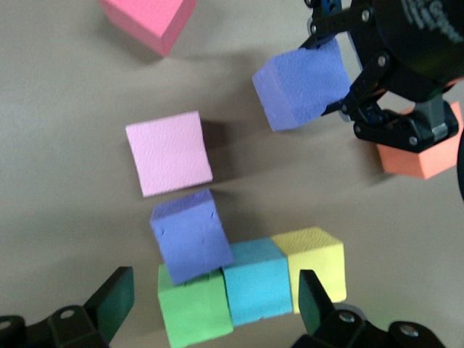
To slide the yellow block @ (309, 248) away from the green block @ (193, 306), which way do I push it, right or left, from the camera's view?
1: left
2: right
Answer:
2
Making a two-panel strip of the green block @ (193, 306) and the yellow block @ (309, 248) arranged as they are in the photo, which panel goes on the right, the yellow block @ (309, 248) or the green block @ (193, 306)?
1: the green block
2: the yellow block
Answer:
2
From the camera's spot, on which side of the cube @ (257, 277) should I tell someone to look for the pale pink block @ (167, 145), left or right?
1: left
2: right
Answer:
1
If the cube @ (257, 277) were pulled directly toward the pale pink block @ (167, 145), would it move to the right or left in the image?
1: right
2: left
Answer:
2
